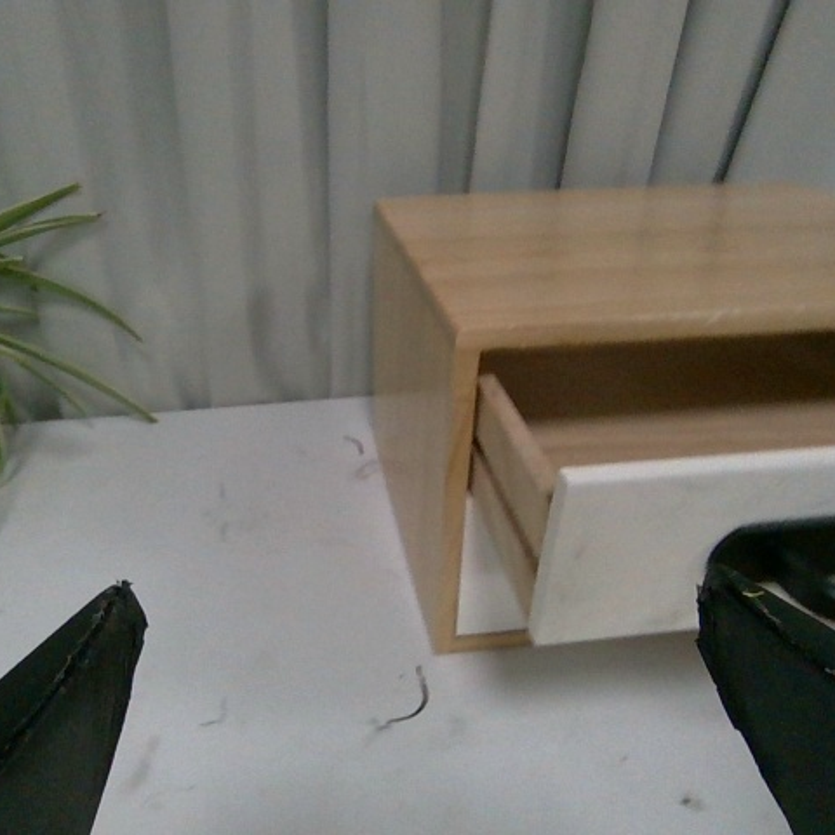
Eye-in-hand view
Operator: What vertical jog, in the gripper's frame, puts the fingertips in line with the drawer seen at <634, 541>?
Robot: Shift 3 in down.
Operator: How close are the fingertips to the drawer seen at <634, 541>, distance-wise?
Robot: 7 in from the fingertips.
